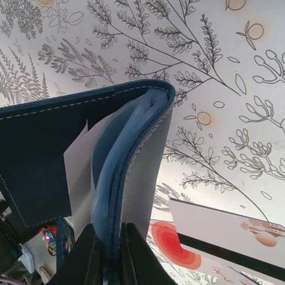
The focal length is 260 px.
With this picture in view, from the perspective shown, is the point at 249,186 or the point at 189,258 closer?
the point at 249,186

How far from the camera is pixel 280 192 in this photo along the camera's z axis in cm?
15.6

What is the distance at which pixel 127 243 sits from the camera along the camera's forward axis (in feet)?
0.239

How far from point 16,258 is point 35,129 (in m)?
0.400

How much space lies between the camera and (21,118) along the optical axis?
92 millimetres

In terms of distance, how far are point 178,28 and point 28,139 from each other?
10.4 cm

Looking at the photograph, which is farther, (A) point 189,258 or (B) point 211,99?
(A) point 189,258

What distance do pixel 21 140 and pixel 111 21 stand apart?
11.5 cm

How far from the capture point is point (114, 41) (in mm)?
180

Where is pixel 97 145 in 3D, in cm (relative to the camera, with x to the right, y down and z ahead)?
(-1.6, 0.1, 9.0)

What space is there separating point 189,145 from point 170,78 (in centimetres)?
4.7

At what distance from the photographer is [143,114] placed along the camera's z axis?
0.091 m

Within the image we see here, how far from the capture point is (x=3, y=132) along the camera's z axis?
0.301 ft

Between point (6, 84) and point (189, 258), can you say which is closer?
point (189, 258)

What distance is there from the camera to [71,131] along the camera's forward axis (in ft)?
0.341

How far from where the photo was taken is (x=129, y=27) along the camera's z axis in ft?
0.547

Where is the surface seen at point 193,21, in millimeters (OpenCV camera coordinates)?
(26, -65, 141)

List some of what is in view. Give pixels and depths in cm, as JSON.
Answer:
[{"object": "card holder", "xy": [28, 147], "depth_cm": 10.1}]
